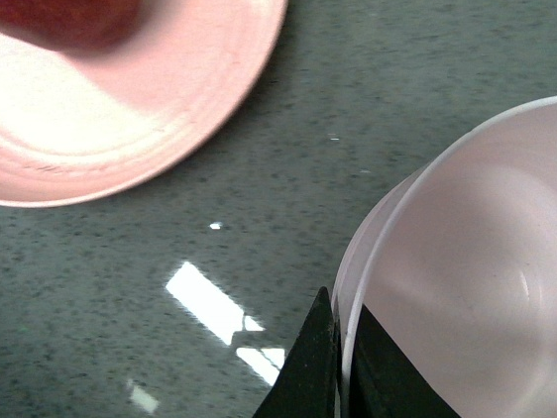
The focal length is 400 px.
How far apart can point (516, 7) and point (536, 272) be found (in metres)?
0.146

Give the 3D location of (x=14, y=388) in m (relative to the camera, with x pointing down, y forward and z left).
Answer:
(0.088, 0.196, 0.129)

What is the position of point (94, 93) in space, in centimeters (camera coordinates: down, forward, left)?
(-6.2, 21.5, 9.9)

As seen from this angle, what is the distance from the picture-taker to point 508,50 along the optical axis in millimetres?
198

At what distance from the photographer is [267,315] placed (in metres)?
0.188

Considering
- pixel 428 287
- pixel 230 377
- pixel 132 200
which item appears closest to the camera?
pixel 428 287

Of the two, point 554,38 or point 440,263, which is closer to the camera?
point 440,263

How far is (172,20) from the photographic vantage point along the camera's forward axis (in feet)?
0.716

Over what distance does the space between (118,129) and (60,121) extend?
34mm

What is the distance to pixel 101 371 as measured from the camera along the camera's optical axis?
7.57 inches

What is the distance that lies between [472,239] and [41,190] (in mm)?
193

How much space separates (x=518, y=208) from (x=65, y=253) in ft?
0.681

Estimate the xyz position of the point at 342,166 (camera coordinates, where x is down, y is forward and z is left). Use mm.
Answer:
(-21, 195, -32)

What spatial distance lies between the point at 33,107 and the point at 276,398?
220 mm

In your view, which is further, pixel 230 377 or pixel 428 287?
pixel 230 377

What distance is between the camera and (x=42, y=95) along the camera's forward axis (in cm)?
21.8

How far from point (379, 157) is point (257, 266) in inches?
3.17

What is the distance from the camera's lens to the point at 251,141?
0.204m

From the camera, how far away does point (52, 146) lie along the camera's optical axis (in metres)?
0.210

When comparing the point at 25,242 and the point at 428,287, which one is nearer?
the point at 428,287

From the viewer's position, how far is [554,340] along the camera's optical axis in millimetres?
141

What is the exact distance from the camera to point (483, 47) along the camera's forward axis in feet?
0.655

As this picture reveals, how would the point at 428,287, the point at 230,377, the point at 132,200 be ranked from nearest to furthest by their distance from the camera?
the point at 428,287
the point at 230,377
the point at 132,200
